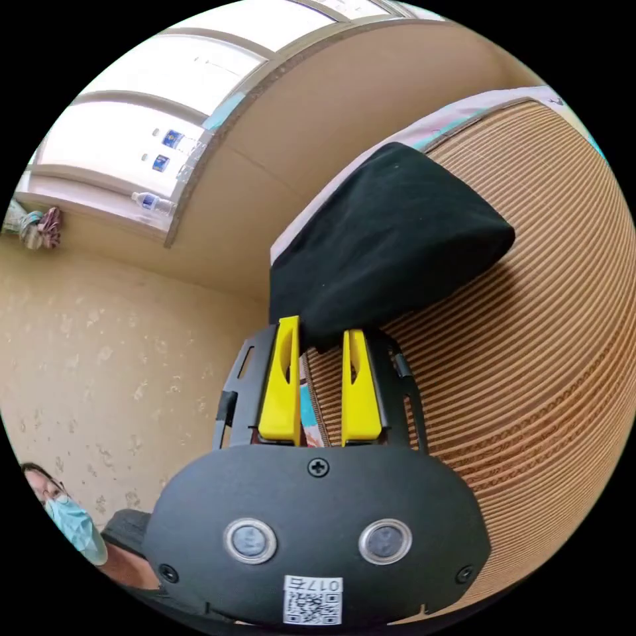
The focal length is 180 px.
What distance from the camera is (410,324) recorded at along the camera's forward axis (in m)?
0.149
